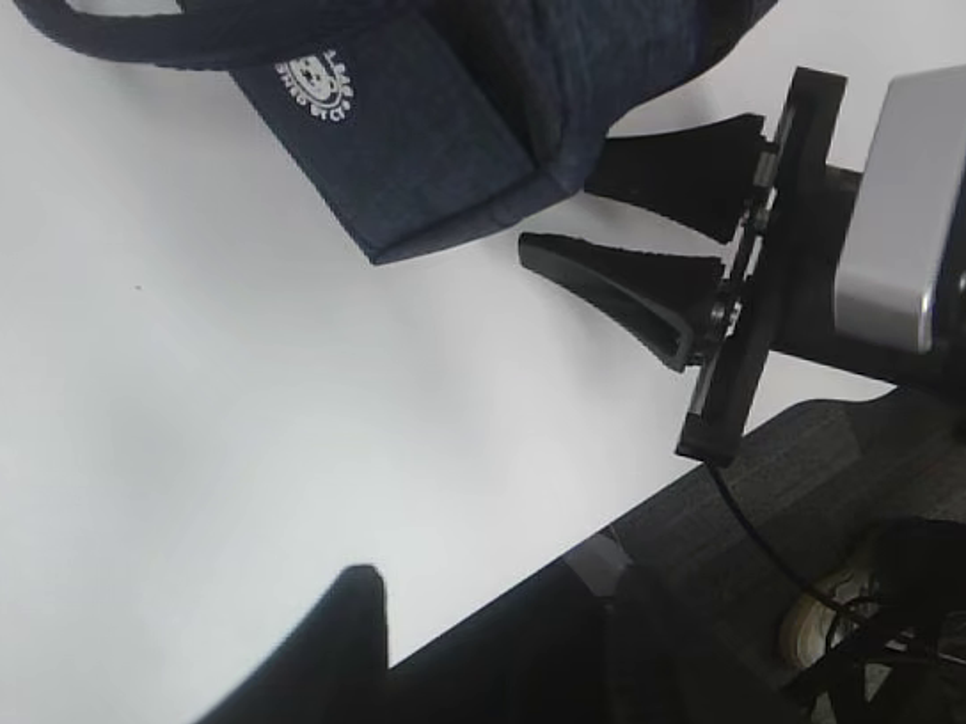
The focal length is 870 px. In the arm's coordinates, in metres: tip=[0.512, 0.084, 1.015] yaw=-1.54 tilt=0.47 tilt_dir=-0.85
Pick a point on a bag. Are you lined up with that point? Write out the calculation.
Bag: at (443, 119)
Spot straight below the gripper: (270, 432)
Gap right in the image ≈ 0.035 m
Gap up in the image ≈ 0.101 m
Image right, in the arm's axes = (cos(yaw), sin(yaw)) = (cos(-1.54), sin(-1.54)) = (0.031, -1.000)
Image up, in the arm's axes = (-sin(yaw), cos(yaw)) = (1.000, 0.031)
Move = gap right * image right + gap up * image up = 0.035 * (0.031, -1.000) + 0.101 * (1.000, 0.031) = (0.102, -0.032) m
New position = tip + move = (0.512, 0.084) + (0.102, -0.032) = (0.614, 0.052) m
Distance to move = sqrt(0.102^2 + (-0.032)^2) = 0.107 m
Lined up (within 0.02 m)? 0.107 >= 0.02, so no
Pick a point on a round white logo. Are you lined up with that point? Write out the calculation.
Round white logo: at (316, 80)
Spot straight below the gripper: (270, 432)
Gap right in the image ≈ 0.008 m
Gap up in the image ≈ 0.120 m
Image right, in the arm's axes = (cos(yaw), sin(yaw)) = (cos(-1.54), sin(-1.54)) = (0.031, -1.000)
Image up, in the arm's axes = (-sin(yaw), cos(yaw)) = (1.000, 0.031)
Move = gap right * image right + gap up * image up = 0.008 * (0.031, -1.000) + 0.120 * (1.000, 0.031) = (0.120, -0.004) m
New position = tip + move = (0.512, 0.084) + (0.120, -0.004) = (0.632, 0.080) m
Distance to move = sqrt(0.120^2 + (-0.004)^2) = 0.120 m
Lined up (within 0.02 m)? 0.120 >= 0.02, so no
